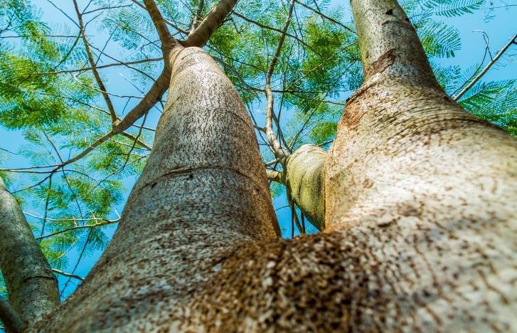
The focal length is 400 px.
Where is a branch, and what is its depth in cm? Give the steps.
Position in the image: (105, 66)
Opposite edges: (38, 73), (162, 57)
Size in pixels = sqrt((162 - 38)^2 + (73 - 57)^2) = 125 px
Real size: about 90.0 cm
Distance = focal length * real size / size in pixels = 400 * 90.0 / 125 = 288.0 cm
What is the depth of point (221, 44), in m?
3.94
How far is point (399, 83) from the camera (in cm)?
128.1
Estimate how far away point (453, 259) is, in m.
0.78
